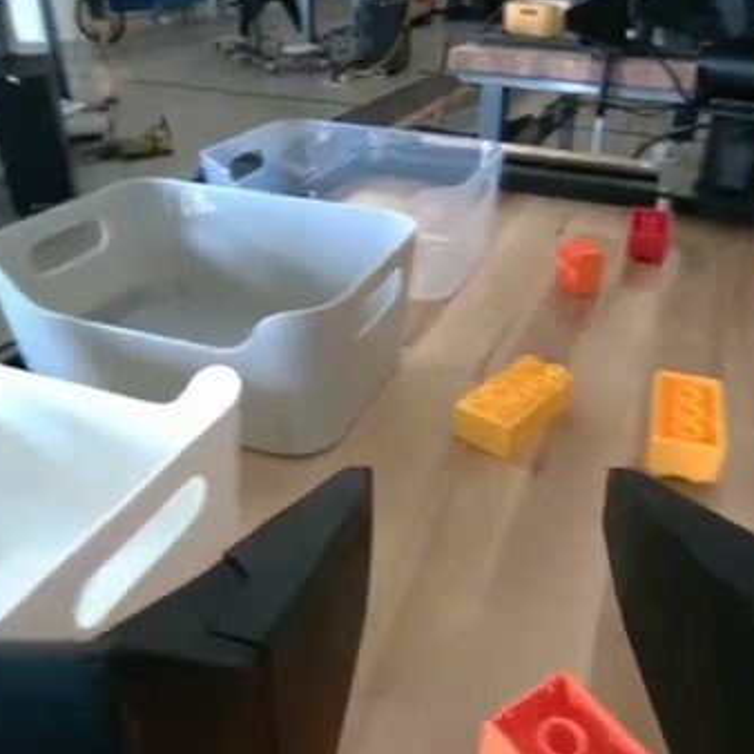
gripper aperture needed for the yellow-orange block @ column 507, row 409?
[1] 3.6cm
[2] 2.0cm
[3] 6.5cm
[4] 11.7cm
1
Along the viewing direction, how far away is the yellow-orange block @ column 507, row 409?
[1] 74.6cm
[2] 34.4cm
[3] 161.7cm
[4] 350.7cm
2
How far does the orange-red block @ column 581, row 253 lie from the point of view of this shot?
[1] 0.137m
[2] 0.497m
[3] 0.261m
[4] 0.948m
2
